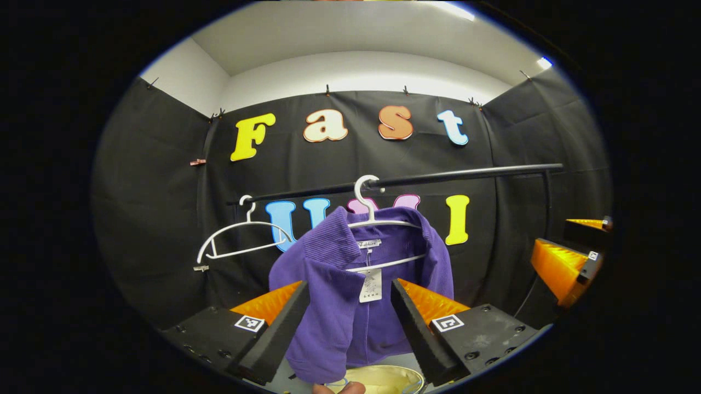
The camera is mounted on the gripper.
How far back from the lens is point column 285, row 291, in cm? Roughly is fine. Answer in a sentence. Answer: Relative to the camera, point column 285, row 291 sits at a depth of 13 centimeters.
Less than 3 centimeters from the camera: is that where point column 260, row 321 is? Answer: no
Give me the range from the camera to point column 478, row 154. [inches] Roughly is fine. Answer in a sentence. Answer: The estimated depth of point column 478, row 154 from the camera is 32 inches.
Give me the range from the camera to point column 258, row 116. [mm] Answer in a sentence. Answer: The distance from the camera to point column 258, row 116 is 864 millimeters.
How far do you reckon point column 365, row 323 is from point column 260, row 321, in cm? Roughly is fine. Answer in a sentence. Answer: A straight line from point column 365, row 323 to point column 260, row 321 would be 36 centimeters long.
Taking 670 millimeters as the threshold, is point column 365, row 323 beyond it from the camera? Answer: no
